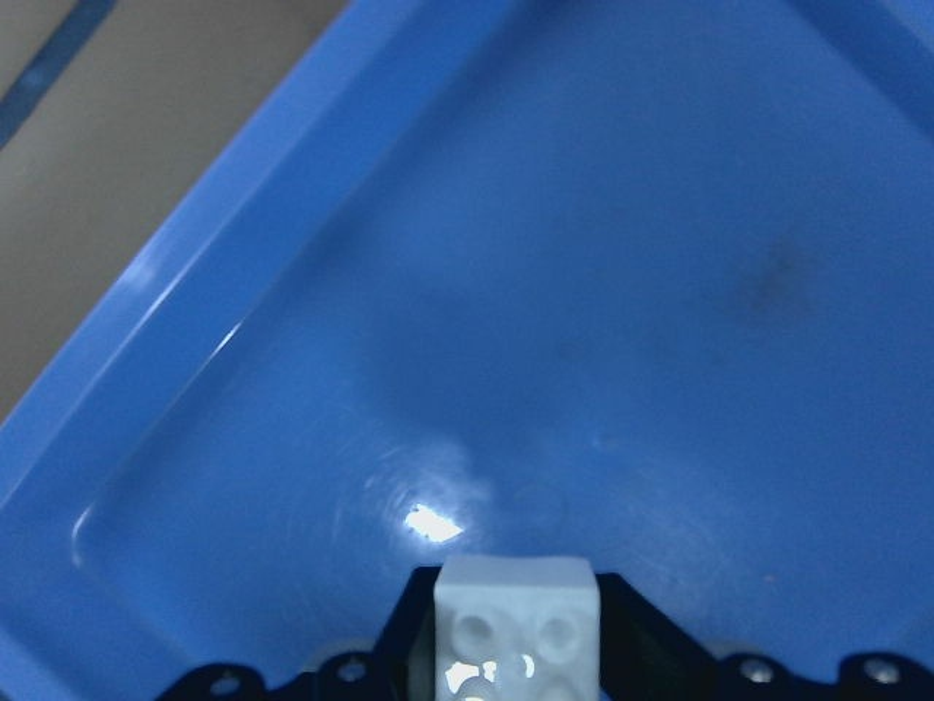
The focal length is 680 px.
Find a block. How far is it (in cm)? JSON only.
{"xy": [517, 619], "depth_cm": 12.9}
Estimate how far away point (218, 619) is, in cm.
21.6
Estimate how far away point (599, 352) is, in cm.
19.6
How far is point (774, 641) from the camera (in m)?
0.202
